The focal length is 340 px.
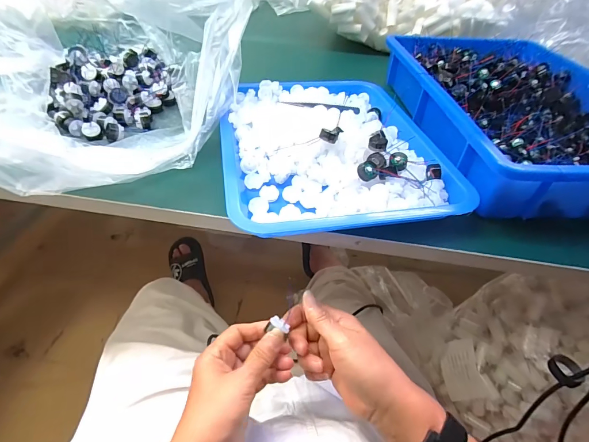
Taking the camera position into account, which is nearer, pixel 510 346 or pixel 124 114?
pixel 124 114

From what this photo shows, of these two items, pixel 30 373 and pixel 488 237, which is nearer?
pixel 488 237

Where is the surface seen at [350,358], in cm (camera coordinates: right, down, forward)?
(4.8, 12.0, 29.4)

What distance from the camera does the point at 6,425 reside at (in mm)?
847

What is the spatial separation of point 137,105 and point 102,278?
959mm

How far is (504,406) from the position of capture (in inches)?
21.34

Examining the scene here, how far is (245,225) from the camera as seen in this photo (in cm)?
31.4

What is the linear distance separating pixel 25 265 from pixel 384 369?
1333 millimetres

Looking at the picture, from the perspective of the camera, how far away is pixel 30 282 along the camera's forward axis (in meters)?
1.16

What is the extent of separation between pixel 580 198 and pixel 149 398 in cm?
53.3

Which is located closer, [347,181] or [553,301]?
[347,181]

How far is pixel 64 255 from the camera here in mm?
1218

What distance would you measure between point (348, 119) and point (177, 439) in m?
0.39

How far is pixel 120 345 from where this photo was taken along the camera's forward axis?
0.49m

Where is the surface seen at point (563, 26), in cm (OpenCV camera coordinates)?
(46.6, -33.7, 58.3)

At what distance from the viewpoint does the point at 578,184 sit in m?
0.33

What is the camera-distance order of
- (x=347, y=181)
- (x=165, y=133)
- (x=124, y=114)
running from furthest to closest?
1. (x=124, y=114)
2. (x=165, y=133)
3. (x=347, y=181)

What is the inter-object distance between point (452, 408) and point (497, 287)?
0.23 m

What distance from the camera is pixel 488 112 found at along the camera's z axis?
1.577 feet

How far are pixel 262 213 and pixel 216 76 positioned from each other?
19.2cm

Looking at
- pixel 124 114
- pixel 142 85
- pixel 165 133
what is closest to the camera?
pixel 165 133

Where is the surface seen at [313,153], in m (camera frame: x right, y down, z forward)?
(0.023, -0.081, 0.408)

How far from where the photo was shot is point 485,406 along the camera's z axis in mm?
562
